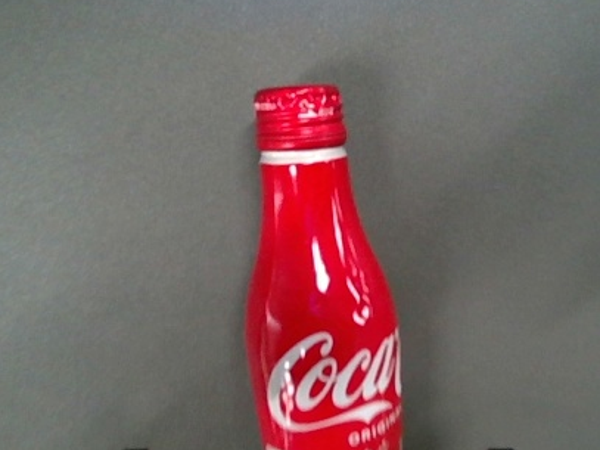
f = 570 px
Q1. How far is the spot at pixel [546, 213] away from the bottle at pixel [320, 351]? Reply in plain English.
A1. The distance of the spot at pixel [546, 213] from the bottle at pixel [320, 351] is about 10.7 cm.

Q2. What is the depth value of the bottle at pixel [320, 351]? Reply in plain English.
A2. The bottle at pixel [320, 351] is at a depth of 16.6 cm.

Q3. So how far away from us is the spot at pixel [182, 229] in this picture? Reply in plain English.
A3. Along the camera's viewing axis, the spot at pixel [182, 229] is 20.7 cm out.

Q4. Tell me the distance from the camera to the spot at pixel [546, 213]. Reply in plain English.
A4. Measured from the camera, the spot at pixel [546, 213] is 21.0 cm away.

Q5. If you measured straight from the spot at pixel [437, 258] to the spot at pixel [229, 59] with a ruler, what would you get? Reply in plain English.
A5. The 3D distance between the spot at pixel [437, 258] and the spot at pixel [229, 59] comes to 10.3 cm.

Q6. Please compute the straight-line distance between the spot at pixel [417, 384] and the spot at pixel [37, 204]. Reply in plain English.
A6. A string stretched from the spot at pixel [417, 384] to the spot at pixel [37, 204] would measure 15.5 cm.

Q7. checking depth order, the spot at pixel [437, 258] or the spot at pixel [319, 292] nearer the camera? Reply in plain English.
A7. Between the spot at pixel [437, 258] and the spot at pixel [319, 292], the lens is nearest to the spot at pixel [319, 292].

